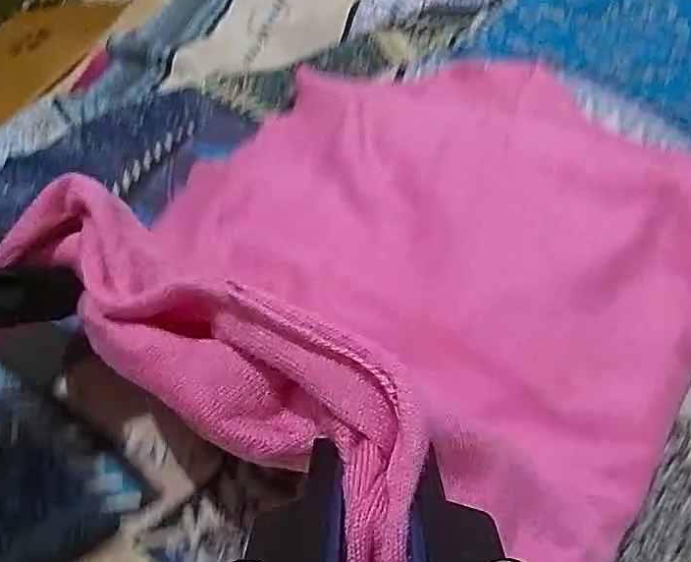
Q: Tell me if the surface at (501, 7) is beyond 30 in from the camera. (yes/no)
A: no
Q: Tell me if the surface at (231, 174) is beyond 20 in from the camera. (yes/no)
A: no
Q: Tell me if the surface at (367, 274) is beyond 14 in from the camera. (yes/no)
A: no
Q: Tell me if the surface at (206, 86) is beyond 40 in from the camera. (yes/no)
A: no
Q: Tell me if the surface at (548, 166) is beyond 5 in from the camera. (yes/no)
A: yes
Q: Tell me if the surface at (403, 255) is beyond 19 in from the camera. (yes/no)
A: no
